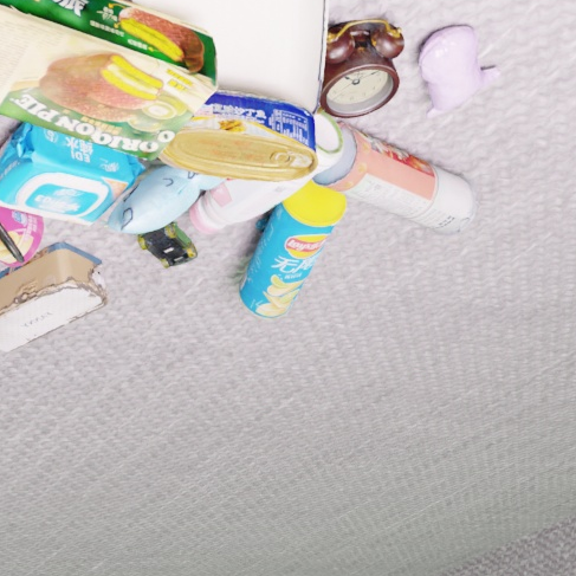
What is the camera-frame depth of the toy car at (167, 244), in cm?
122.6
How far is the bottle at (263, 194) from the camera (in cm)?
111.9
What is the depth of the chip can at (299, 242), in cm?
122.5
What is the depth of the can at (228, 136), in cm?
97.9
